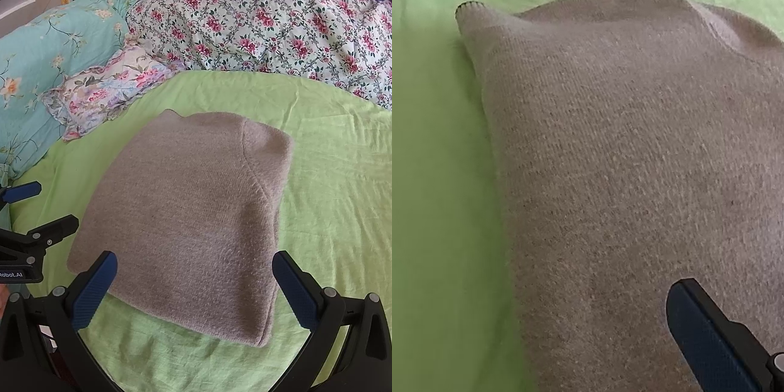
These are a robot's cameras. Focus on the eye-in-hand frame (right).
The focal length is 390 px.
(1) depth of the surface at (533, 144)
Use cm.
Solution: 18.5 cm
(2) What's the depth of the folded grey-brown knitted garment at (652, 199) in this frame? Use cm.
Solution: 18.0 cm
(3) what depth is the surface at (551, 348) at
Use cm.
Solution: 15.6 cm
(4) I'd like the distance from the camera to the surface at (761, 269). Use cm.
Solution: 17.8 cm
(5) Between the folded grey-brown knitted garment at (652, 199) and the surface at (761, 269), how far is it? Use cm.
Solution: 6.8 cm
